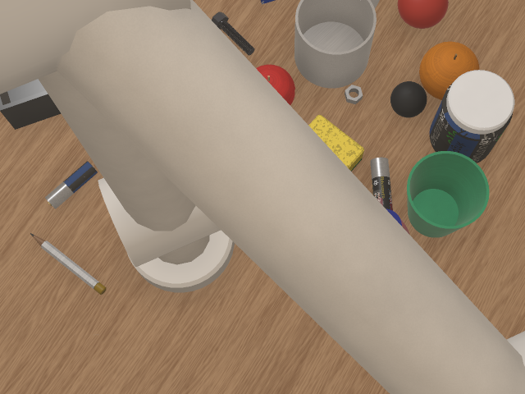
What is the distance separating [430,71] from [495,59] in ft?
0.37

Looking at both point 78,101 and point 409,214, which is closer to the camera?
point 78,101

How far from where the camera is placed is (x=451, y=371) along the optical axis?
1.476 ft

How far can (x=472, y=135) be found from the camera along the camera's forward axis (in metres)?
0.89

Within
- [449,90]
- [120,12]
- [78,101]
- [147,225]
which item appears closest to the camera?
[120,12]

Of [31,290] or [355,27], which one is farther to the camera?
[355,27]

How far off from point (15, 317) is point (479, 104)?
0.56 m

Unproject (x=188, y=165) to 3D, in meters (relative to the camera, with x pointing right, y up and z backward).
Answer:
(-0.036, 0.015, -0.400)

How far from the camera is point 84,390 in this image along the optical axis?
0.91 metres

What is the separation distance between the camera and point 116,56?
1.228 ft

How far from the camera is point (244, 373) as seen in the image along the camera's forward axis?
915 millimetres

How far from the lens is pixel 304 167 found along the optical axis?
0.41m

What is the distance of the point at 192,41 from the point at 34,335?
63.4cm

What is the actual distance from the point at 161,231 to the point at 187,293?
17.9 cm

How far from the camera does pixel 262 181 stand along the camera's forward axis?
402mm

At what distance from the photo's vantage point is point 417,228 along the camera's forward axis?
942 millimetres

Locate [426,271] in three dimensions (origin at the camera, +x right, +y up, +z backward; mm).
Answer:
(88, -40, -446)
